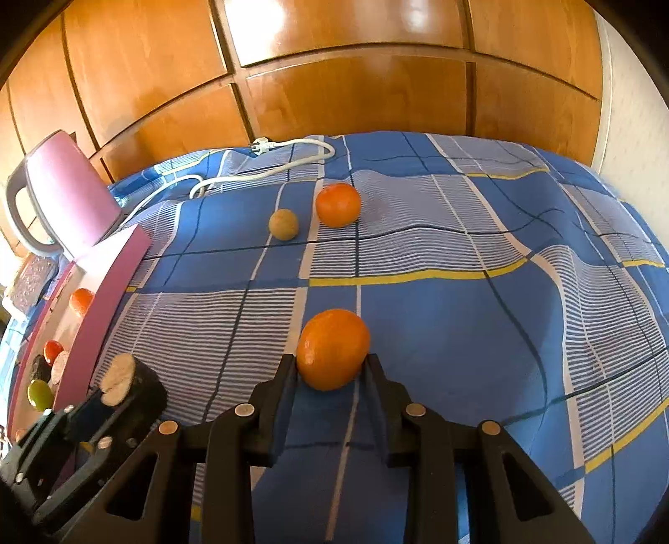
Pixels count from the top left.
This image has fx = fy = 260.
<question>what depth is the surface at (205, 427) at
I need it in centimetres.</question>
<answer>7</answer>
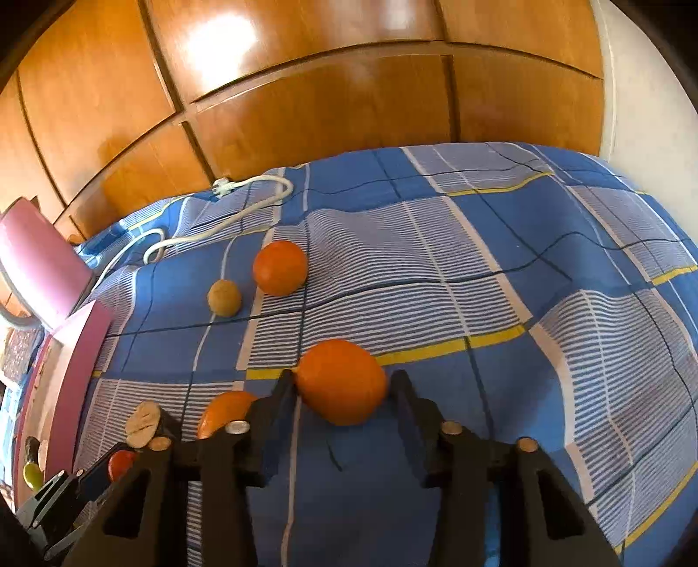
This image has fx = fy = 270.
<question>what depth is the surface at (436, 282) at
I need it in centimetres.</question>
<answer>16</answer>
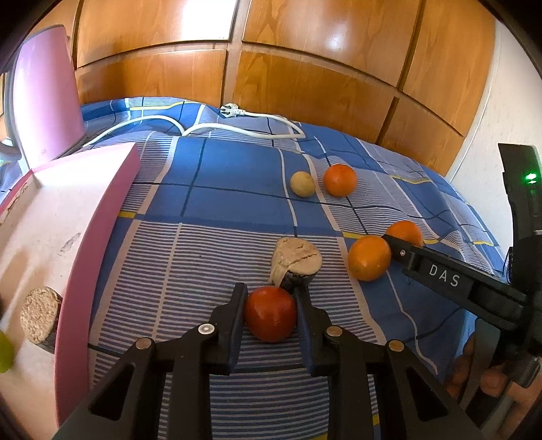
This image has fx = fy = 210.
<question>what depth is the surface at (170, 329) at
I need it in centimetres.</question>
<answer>10</answer>
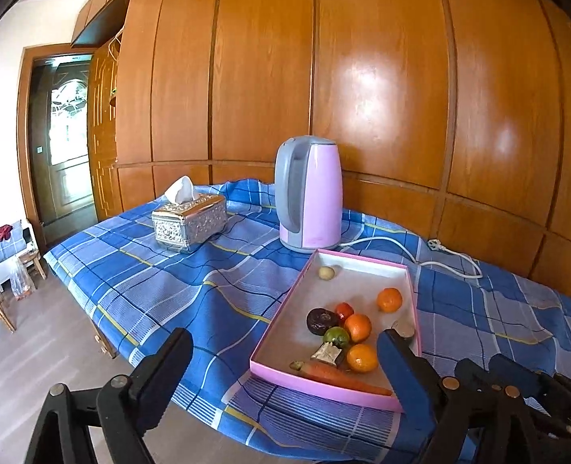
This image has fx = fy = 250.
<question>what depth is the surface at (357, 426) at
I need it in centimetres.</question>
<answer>18</answer>
